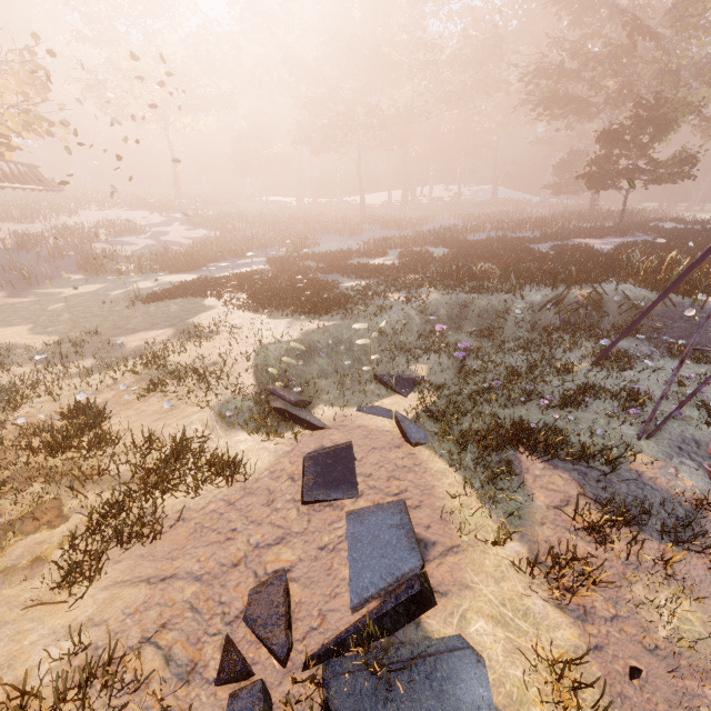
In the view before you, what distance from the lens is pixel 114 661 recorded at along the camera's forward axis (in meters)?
4.19

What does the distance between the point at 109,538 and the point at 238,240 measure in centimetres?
3462

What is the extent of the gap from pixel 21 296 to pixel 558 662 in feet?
95.3

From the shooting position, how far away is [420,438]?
316 inches

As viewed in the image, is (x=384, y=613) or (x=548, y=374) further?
(x=548, y=374)

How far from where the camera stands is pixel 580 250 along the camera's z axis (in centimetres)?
2186

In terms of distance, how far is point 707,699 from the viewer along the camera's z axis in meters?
3.90

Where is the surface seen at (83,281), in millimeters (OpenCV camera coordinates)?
(-18660, -5075, 24422)

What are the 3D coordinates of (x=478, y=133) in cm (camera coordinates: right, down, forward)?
(2333, -4212, 6756)

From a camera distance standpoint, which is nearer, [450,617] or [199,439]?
[450,617]

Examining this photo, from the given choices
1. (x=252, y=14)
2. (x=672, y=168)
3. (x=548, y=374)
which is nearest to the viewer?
(x=548, y=374)

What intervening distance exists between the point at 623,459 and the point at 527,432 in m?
1.79

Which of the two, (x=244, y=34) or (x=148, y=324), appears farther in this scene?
(x=244, y=34)

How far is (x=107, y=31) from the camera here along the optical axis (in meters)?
41.9

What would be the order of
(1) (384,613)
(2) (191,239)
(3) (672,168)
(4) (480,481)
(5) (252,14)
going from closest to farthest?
(1) (384,613) → (4) (480,481) → (3) (672,168) → (2) (191,239) → (5) (252,14)

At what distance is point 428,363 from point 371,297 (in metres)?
4.82

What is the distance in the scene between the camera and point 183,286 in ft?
67.0

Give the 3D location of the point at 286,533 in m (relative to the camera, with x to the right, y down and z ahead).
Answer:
(-1.18, 3.03, 6.05)

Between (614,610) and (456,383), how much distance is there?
20.5 feet

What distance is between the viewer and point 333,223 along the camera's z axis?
151 ft

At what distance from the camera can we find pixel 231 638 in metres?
4.65

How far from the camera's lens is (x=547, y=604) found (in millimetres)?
4742

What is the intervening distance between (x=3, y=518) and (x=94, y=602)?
10.3ft
